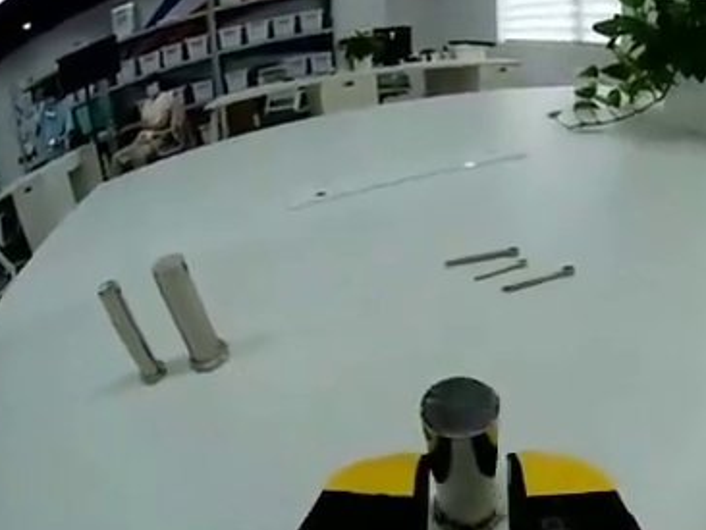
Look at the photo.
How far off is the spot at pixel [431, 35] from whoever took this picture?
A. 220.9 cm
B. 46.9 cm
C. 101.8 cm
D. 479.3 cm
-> D. 479.3 cm
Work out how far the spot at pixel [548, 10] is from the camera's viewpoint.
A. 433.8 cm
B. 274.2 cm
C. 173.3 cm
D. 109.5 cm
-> B. 274.2 cm
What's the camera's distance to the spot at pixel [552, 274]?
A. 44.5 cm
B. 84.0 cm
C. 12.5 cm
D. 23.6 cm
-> D. 23.6 cm
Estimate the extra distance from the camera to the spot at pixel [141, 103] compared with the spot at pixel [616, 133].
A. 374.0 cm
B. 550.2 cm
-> A. 374.0 cm
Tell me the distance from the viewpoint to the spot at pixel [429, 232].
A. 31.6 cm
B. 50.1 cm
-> A. 31.6 cm
